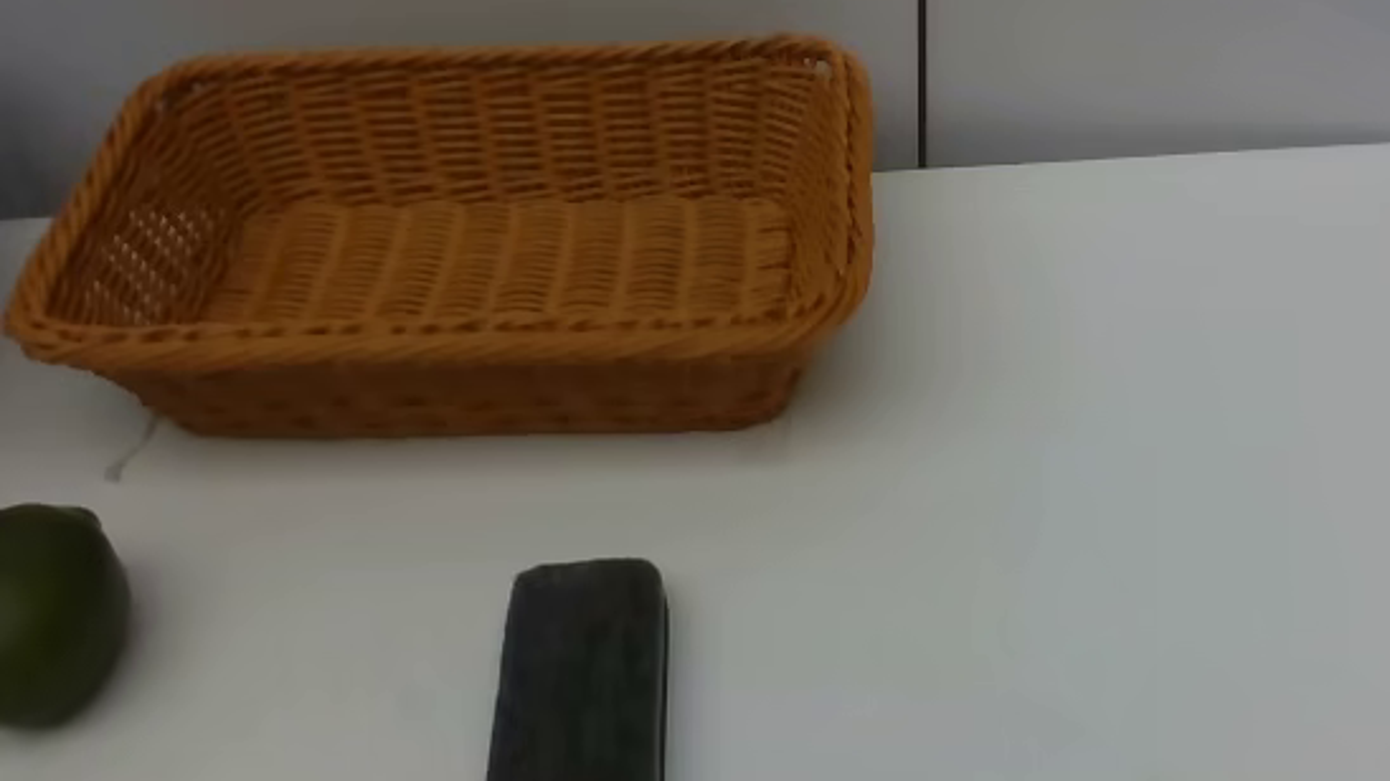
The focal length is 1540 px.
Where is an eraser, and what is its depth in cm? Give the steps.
Location: (577, 713)
Edges: (496, 716), (665, 721)
Size in pixels = √((665 − 496)² + (721 − 716)²) = 169 px
True size ≈ 5.0 cm
Distance from the camera = focal length × true size / size in pixels = 1540 × 5.0 / 169 = 45.6 cm
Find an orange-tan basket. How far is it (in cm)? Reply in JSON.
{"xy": [457, 242], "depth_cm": 64.3}
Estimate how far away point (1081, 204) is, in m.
0.645
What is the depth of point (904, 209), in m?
0.647
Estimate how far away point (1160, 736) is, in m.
0.459
